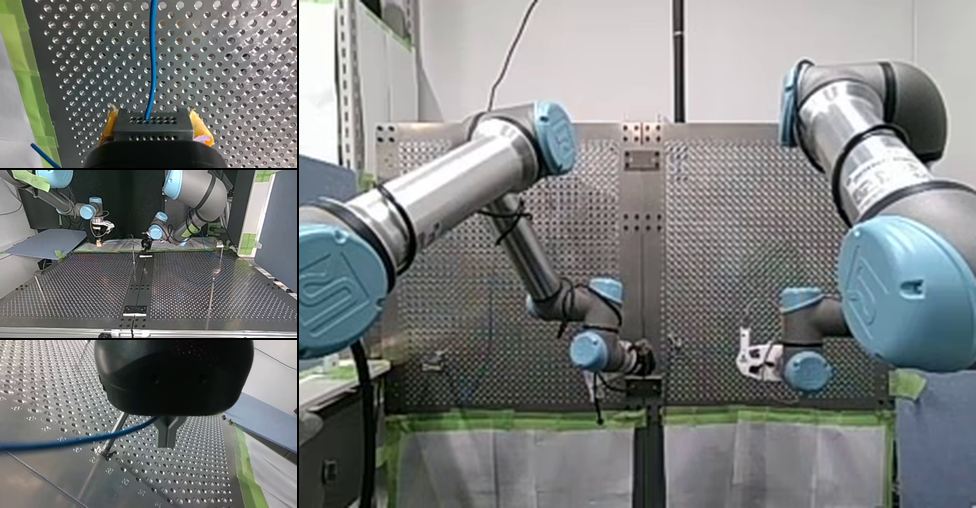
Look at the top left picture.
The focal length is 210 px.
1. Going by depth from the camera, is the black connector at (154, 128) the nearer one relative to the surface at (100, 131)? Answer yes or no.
yes
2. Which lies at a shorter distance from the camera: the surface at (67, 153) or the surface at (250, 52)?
the surface at (250, 52)
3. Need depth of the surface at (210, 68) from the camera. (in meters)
around 0.270 metres
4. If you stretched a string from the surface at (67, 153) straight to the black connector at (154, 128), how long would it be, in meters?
around 0.337 metres
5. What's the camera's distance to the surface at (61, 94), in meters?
around 0.322 metres
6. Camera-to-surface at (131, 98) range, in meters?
around 0.310 metres
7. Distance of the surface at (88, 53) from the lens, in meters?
around 0.282 metres
